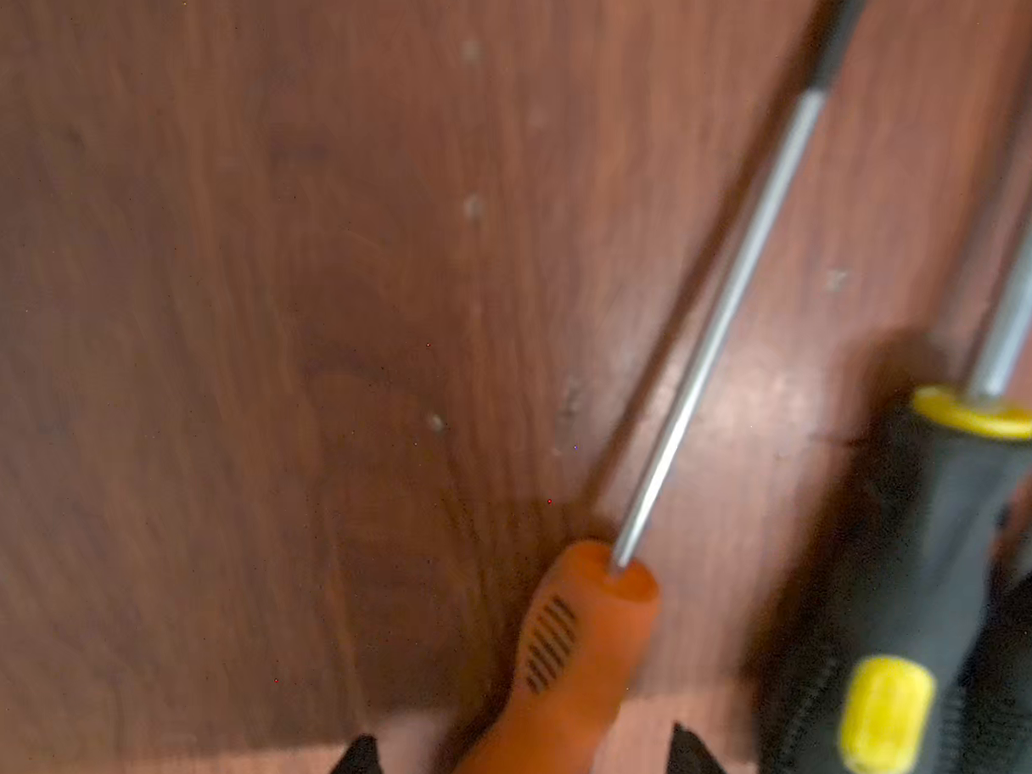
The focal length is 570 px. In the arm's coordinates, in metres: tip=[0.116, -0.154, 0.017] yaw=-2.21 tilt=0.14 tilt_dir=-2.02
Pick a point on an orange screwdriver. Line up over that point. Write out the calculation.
Orange screwdriver: pixel (563, 681)
Going straight down, the gripper lands at: (532, 743)
Error right in the picture ≈ 0.005 m
Error up in the picture ≈ 0.017 m
Picture right, in the arm's axes = (cos(yaw), sin(yaw)) = (cos(-2.21), sin(-2.21)) = (-0.597, -0.803)
Picture up, in the arm's axes = (-sin(yaw), cos(yaw)) = (0.803, -0.597)
Move = error right × picture right + error up × picture up = 0.005 × (-0.597, -0.803) + 0.017 × (0.803, -0.597) = (0.011, -0.014) m
New position = tip + move = (0.116, -0.154) + (0.011, -0.014) = (0.127, -0.168) m
Distance to move = √(0.011² + (-0.014)²) = 0.018 m
Lined up before the move (within 0.02 m)? 0.018 < 0.02, so yes
